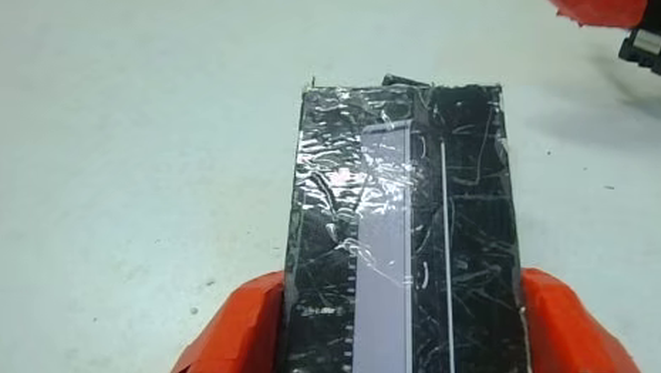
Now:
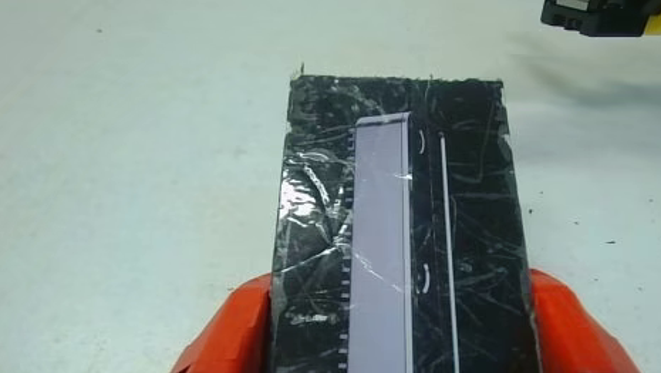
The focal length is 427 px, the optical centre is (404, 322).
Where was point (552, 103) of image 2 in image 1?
[617, 82]
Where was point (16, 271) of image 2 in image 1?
[187, 91]
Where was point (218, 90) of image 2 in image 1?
[346, 13]
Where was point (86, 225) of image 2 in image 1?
[236, 76]
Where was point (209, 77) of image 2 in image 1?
[341, 3]
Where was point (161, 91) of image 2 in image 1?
[303, 5]
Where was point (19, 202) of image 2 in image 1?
[193, 52]
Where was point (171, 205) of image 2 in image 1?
[296, 79]
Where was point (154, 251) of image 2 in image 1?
[280, 102]
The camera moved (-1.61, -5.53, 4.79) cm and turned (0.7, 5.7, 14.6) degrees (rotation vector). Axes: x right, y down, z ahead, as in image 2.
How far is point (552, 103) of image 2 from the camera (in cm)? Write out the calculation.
Same point in image 1: (617, 82)
Lens distortion: small
Corrected for the turn = (617, 82) rotated by (-0.7, -5.7, -14.6) degrees = (503, 59)
Shift in x = 503 - 552 = -49 px
Pixels from centre = 503 - 404 = 99 px
Depth = (focal length · move right - pixels from centre · move ahead) / shift = (427 · (-1.61) - 99 · 4.79) / (-49) = (-687.47 - 474.21) / (-49) = -1161.68 / (-49) = 23.7 cm
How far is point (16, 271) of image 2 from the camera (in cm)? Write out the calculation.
Same point in image 1: (187, 91)
Lens distortion: small
Corrected for the turn = (187, 91) rotated by (-0.7, -5.7, -14.6) degrees = (77, 154)
Shift in y = 154 - 271 = -117 px
Pixels from centre = 154 - 322 = -168 px
Depth = (focal length · move down - pixels from centre · move ahead) / shift = (427 · (-5.53) - (-168) · 4.79) / (-117) = (-2361.31 - (-804.72)) / (-117) = -1556.59 / (-117) = 13.3 cm
